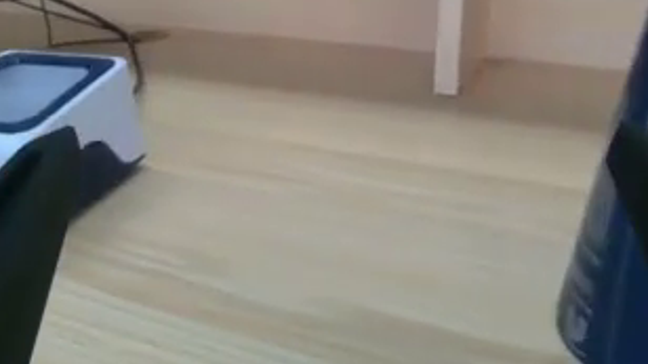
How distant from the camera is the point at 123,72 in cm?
40.3

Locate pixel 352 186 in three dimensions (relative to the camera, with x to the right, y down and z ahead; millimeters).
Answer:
(15, 3, 395)

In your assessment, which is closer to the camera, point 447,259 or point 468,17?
point 447,259

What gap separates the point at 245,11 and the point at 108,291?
443 mm

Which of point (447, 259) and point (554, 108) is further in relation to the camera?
point (554, 108)

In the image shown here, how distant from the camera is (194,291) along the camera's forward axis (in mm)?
310

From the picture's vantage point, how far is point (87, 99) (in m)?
0.372

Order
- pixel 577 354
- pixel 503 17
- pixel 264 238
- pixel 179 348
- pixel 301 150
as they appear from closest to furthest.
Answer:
pixel 577 354 < pixel 179 348 < pixel 264 238 < pixel 301 150 < pixel 503 17

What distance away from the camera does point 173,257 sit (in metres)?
0.336

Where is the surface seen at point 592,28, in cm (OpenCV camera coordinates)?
(20.5, -11.8, 53.1)

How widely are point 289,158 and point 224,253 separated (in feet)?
0.360

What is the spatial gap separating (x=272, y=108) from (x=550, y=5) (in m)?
0.233

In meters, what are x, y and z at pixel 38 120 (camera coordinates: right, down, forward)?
(-0.148, -0.031, 0.346)

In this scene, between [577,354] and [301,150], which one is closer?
[577,354]

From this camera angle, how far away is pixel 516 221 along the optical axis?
1.145ft

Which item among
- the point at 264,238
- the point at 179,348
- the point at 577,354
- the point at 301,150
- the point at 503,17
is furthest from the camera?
the point at 503,17

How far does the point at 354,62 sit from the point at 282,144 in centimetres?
17.4

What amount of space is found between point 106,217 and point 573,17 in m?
0.381

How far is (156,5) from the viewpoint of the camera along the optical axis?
74.2cm

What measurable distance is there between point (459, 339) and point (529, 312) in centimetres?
3.4

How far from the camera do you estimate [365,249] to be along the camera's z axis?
1.106 ft

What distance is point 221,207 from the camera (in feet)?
1.249

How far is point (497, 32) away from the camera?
0.572m
